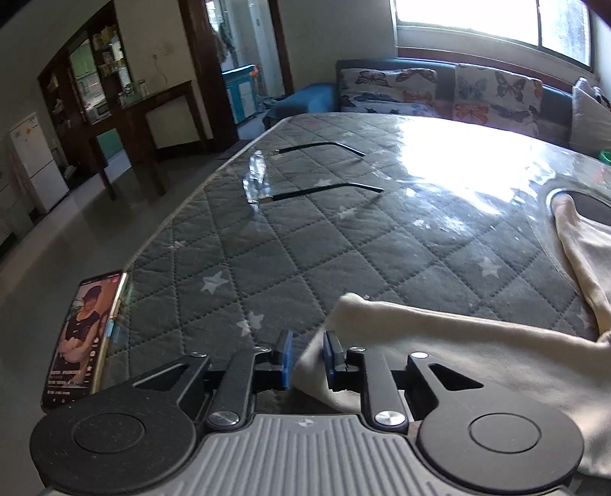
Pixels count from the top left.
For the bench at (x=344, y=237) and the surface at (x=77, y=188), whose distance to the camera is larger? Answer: the surface at (x=77, y=188)
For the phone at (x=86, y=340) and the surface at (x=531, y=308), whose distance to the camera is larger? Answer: the phone at (x=86, y=340)
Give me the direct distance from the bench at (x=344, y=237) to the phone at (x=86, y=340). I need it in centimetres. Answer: about 26.1 centimetres
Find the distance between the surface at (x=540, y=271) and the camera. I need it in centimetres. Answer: about 19.2 centimetres
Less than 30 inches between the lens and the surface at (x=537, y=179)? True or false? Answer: true
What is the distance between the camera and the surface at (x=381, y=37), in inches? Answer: about 54.0 inches
